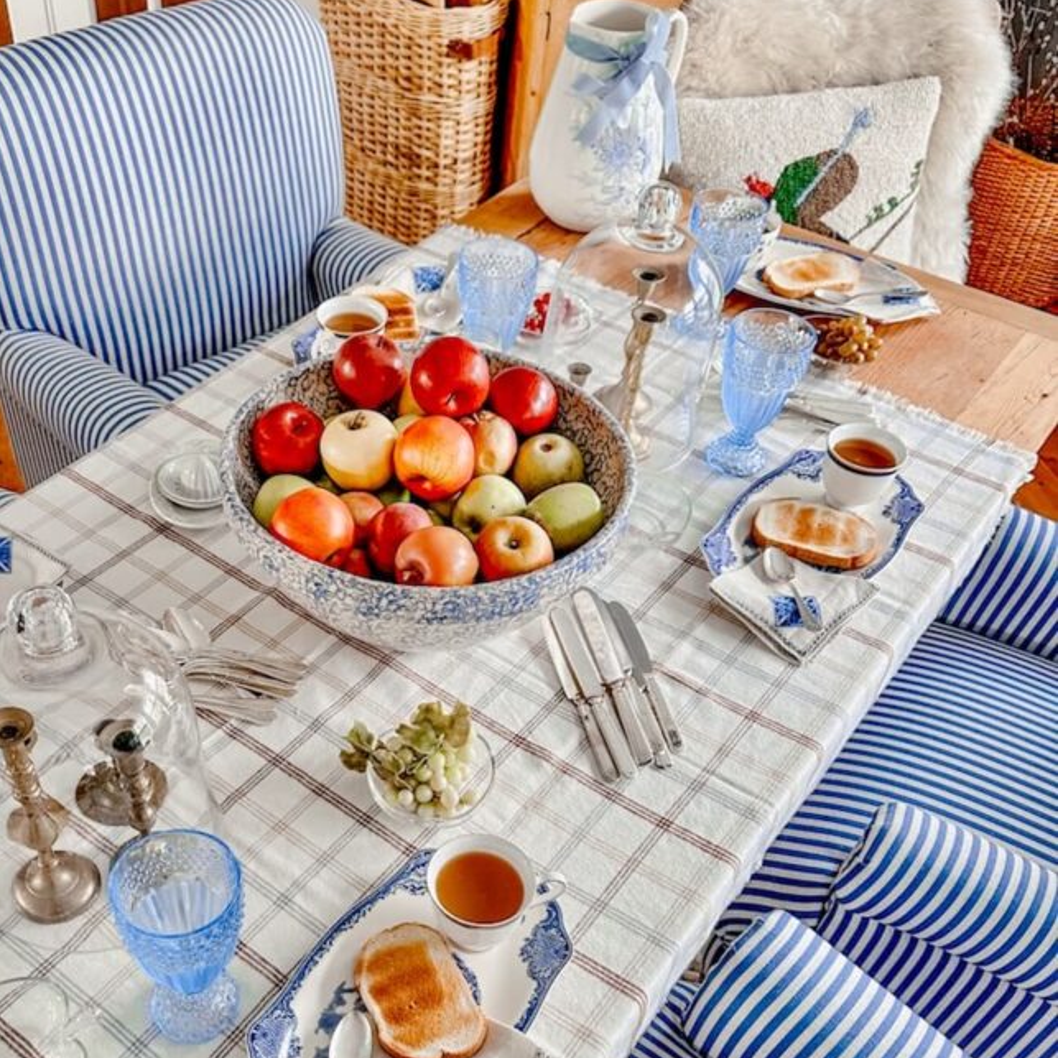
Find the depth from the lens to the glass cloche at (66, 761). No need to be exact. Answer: Around 1.3 m.
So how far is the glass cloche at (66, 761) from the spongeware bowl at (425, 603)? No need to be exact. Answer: Around 0.3 m.
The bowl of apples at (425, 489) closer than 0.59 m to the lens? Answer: No.
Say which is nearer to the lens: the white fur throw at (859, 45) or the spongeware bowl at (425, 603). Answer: The spongeware bowl.
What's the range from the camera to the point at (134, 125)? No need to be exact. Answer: Around 1.9 m.
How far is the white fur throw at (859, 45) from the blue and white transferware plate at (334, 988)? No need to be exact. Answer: Around 2.0 m.
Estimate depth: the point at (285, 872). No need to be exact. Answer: Around 1.3 m.
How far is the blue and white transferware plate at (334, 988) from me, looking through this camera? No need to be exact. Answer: Around 1.2 m.
